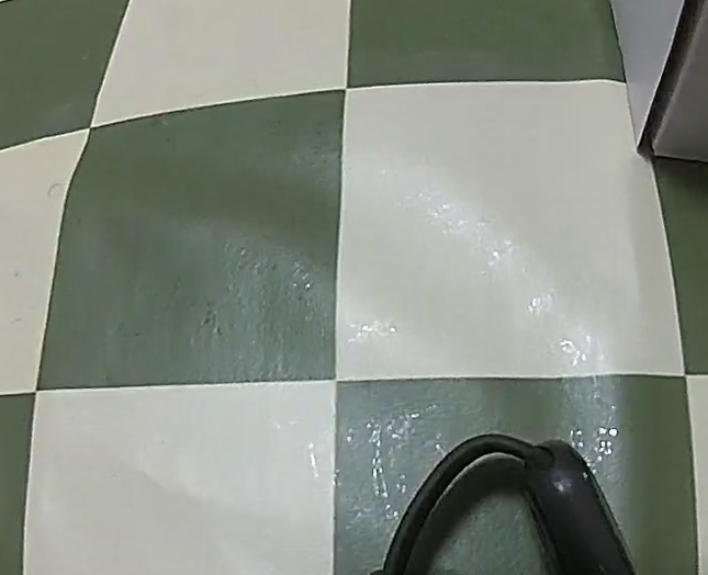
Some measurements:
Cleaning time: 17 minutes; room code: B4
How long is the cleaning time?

The cleaning time is 17 minutes.

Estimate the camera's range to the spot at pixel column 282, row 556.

~129 mm

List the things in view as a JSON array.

["checkered floor", "black object with a curved loop", "pale grey object at the top right"]

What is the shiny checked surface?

It is a floor with a green and cream checkered pattern.

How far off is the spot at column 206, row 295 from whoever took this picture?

~157 mm

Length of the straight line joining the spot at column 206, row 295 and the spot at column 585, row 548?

~100 mm

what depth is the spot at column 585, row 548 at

~109 mm

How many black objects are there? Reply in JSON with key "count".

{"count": 1}

